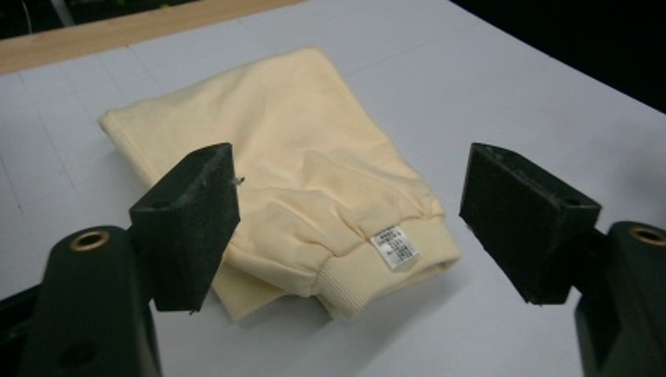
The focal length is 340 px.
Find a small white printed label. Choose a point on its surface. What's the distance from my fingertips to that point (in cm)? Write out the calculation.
Where the fingertips would meet: pixel (348, 174), depth ≈ 10.8 cm
Small white printed label: pixel (396, 245), depth ≈ 18.2 cm
Forward = object depth - fingertip depth = 18.2 - 10.8 = 7.4 cm
Right of the fingertips ≈ 2.9 cm
Down from the fingertips ≈ 3.5 cm
Distance = √(forward² + right² + down²) = √(7.4² + 2.9² + 3.5²) = 8.7 cm
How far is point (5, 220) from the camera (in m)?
0.206
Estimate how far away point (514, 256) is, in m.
0.086
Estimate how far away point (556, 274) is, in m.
0.077
